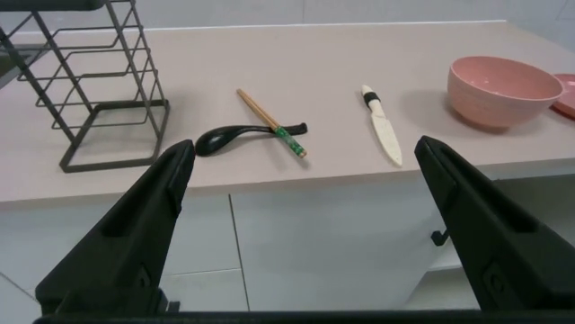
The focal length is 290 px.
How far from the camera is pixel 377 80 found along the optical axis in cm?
58.0

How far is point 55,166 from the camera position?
0.389 meters

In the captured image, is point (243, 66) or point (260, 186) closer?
point (260, 186)

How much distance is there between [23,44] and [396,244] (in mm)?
957

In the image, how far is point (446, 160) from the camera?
11.0 centimetres

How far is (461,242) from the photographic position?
9.9 centimetres

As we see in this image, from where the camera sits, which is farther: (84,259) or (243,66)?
(243,66)

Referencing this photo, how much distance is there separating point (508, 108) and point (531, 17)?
773 millimetres

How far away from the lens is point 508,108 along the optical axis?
0.402 metres

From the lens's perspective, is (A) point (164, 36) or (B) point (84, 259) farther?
(A) point (164, 36)

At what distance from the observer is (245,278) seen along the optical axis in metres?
0.558

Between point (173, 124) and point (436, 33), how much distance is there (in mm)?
747

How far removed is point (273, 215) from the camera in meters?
0.432

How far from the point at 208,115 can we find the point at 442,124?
1.231 ft

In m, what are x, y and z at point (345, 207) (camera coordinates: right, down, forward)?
(0.088, 0.061, 0.443)

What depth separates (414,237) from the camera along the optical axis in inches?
20.83

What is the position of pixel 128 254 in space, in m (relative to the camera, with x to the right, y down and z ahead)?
(-0.040, 0.022, 0.074)
